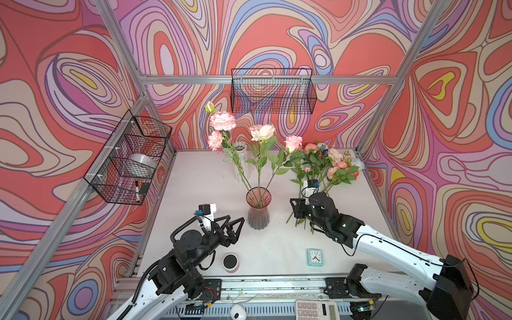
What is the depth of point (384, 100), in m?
1.017
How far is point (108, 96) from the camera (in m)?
0.737
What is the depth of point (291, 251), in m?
0.840
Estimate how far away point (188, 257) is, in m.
0.527
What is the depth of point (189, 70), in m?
0.913
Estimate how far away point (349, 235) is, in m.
0.543
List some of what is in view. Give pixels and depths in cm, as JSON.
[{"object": "pink grey glass vase", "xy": [258, 199], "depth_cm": 80.8}, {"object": "pink carnation spray stem", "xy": [220, 122], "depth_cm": 57.9}, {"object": "mint green small clock", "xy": [315, 257], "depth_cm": 80.6}]
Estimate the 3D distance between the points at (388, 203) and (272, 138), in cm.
76.7
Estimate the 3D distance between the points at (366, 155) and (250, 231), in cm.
87.7
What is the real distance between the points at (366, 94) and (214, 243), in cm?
101.8
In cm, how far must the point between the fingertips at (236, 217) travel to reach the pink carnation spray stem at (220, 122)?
33.3
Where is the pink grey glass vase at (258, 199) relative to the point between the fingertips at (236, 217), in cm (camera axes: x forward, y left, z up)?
11.3, -7.9, 4.9
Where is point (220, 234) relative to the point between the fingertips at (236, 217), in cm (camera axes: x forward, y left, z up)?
-10.3, 3.6, -2.4
